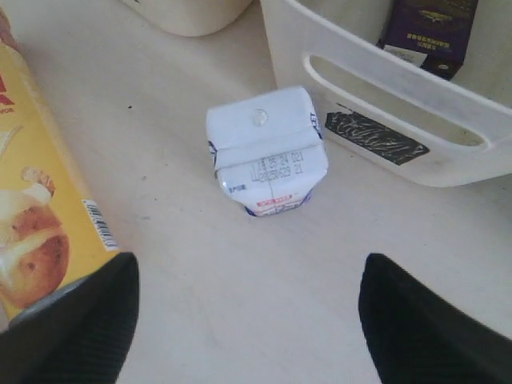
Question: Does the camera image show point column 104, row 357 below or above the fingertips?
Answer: Point column 104, row 357 appears below the fingertips in the camera image.

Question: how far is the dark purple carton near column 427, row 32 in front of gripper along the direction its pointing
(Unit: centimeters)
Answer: Looking down the gripper's axis, the fingertips are behind the dark purple carton by 15.8 centimetres.

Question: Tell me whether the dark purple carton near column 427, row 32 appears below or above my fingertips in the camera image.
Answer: The dark purple carton near column 427, row 32 appears above the fingertips in the camera image.

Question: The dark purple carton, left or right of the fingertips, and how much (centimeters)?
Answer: The side offset from the fingertips to the dark purple carton works out to 10.9 centimetres to the right.

